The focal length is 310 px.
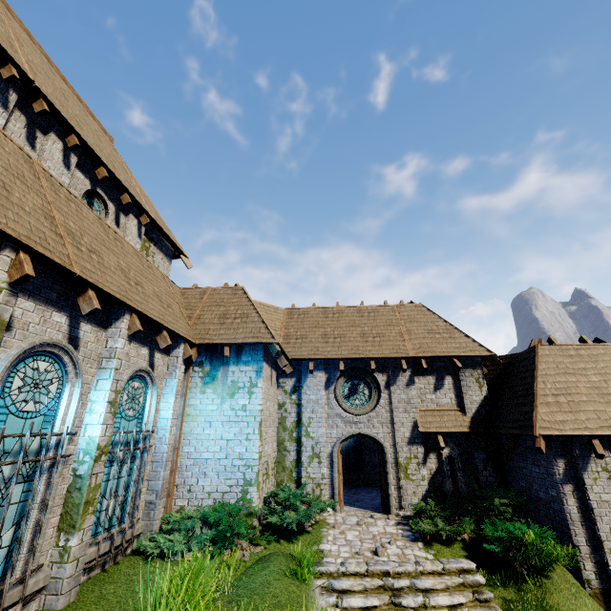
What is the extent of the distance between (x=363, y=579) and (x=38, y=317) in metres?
9.76

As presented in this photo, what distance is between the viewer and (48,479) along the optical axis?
5.84m

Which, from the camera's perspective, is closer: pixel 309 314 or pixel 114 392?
pixel 114 392

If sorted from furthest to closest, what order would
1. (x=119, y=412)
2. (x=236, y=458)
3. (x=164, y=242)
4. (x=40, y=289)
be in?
(x=164, y=242), (x=236, y=458), (x=119, y=412), (x=40, y=289)

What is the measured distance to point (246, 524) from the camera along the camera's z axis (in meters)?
8.56

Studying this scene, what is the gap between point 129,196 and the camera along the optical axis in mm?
12578

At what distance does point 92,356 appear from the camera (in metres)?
7.02

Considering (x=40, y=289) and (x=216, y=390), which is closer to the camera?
(x=40, y=289)

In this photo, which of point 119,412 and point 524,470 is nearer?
point 119,412

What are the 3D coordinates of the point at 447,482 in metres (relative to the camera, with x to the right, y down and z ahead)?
(5.43, 6.78, 11.70)

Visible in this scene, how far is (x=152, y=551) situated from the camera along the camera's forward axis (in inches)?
299

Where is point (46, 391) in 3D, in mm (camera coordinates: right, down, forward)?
(-5054, 1685, 5957)

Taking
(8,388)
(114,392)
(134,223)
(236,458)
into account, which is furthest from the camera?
(134,223)

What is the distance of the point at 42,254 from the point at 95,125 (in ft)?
43.4

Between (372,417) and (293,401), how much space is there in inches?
135

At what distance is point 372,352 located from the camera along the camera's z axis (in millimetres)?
13500

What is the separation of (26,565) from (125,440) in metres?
2.95

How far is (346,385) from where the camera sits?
1362cm

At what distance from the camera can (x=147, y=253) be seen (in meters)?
14.3

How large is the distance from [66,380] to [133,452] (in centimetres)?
325

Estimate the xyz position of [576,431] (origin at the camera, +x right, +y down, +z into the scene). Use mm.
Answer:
(8001, 3740, 9031)

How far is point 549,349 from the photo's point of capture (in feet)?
38.6

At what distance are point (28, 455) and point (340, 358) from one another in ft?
33.5
